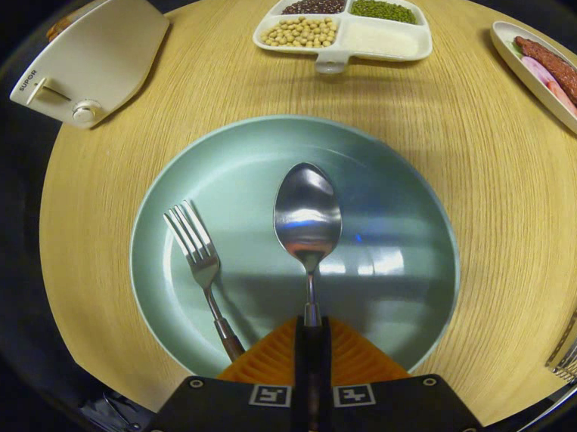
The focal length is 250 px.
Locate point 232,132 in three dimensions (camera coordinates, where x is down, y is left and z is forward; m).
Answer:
(-0.060, 0.036, 0.145)

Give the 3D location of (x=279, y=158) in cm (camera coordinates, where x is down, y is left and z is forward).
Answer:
(-4.3, 0.6, 15.8)

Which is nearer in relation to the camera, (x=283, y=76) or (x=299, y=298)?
(x=299, y=298)

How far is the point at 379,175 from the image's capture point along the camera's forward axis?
0.455 feet

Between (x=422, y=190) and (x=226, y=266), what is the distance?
0.442 ft

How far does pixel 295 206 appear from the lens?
146 millimetres

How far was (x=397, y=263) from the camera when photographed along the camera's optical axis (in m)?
0.138

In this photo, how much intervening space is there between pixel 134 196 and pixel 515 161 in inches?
13.01

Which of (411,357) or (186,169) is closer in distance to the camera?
(411,357)

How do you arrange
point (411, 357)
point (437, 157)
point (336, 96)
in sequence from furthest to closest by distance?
point (336, 96) > point (437, 157) > point (411, 357)

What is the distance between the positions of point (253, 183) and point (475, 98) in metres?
0.200

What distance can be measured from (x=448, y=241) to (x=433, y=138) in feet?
0.300

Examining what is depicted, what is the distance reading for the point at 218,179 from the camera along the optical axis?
16.5 cm

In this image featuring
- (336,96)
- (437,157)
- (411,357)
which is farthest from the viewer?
(336,96)

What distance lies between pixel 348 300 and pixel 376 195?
0.077 metres

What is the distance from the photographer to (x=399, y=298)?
5.30 inches

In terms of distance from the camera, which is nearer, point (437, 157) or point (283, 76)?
point (437, 157)

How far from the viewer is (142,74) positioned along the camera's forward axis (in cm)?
19.6

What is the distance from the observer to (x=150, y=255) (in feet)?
0.516

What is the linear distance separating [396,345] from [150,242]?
7.29 inches

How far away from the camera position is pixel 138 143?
0.208m

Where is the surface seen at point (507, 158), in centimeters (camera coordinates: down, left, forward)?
(-5.4, -17.0, 13.4)

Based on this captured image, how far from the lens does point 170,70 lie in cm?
21.7
